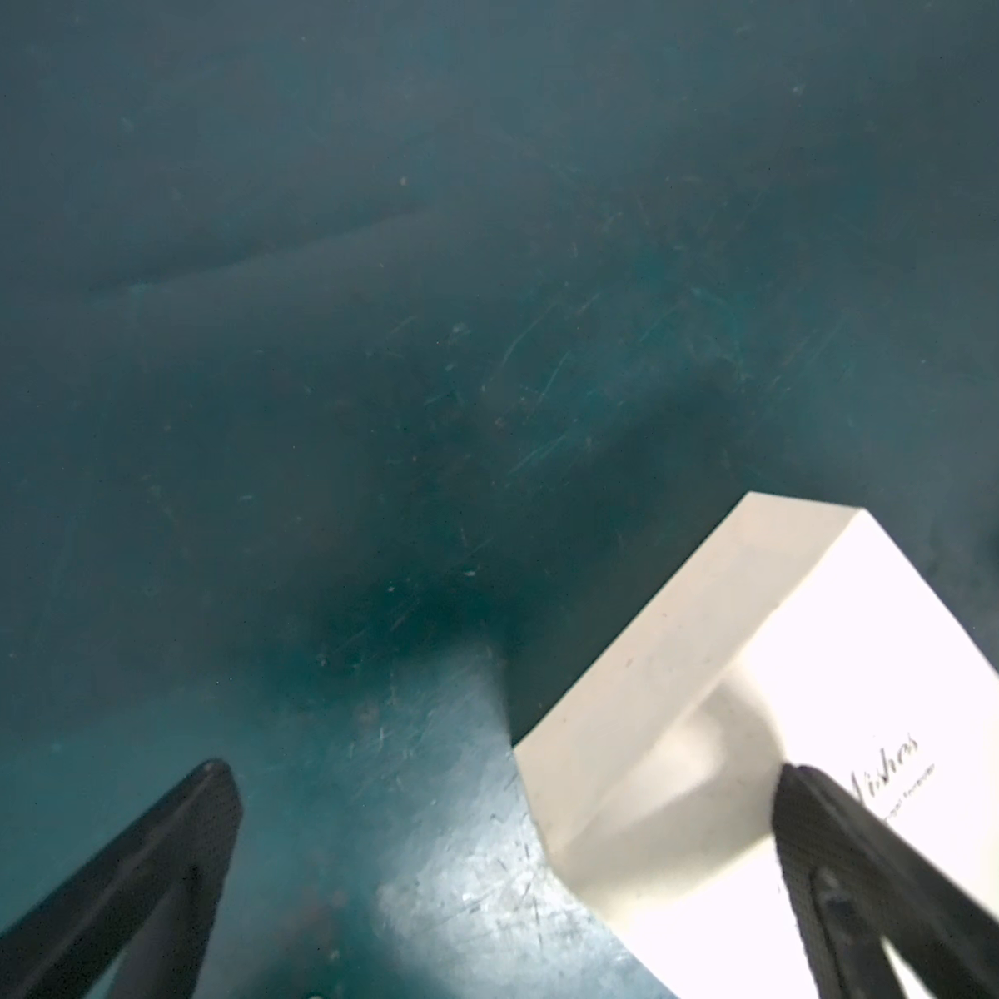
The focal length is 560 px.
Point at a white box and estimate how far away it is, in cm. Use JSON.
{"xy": [797, 653], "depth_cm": 9.3}
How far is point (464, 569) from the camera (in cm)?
12.1
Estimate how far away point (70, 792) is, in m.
0.114
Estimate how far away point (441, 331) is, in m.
0.118
